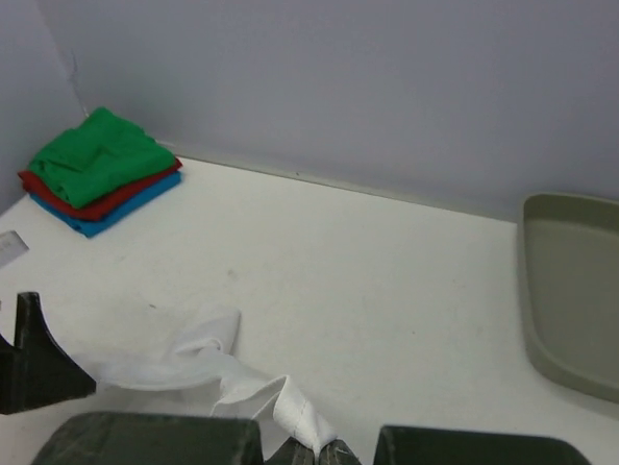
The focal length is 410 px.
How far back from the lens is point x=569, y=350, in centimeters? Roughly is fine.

52 centimeters

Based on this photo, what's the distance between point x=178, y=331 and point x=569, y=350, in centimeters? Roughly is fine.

51 centimeters

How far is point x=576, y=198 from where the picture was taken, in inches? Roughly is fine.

25 inches

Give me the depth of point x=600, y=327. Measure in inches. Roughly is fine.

21 inches

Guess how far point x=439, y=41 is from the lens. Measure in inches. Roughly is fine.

23 inches

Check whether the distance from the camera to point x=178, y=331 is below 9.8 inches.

no

